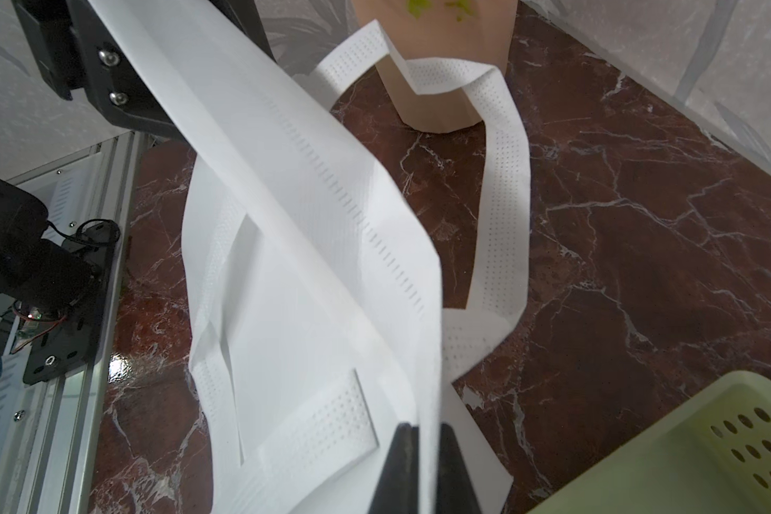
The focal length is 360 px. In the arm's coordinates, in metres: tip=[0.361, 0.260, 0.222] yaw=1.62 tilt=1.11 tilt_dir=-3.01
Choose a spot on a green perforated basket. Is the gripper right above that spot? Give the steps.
Green perforated basket: at (730, 475)
Where the gripper would land: (424, 437)
Error right in the picture ~ 0.177 m
Error up in the picture ~ 0.007 m (as if seen from straight overhead; perspective puts the point's pixel below the landing spot)
Picture right, in the arm's axes = (cos(yaw), sin(yaw)) = (cos(1.62), sin(1.62)) = (-0.049, 0.999)
Picture up, in the arm's axes = (-sin(yaw), cos(yaw)) = (-0.999, -0.049)
Move = error right * picture right + error up * picture up = 0.177 * (-0.049, 0.999) + 0.007 * (-0.999, -0.049) = (-0.016, 0.176) m
Target = tip + move = (0.361, 0.260) + (-0.016, 0.176) = (0.345, 0.436) m
Length of the move = sqrt((-0.016)**2 + 0.176**2) = 0.177 m
Lined up (within 0.02 m)? 0.177 >= 0.02, so no
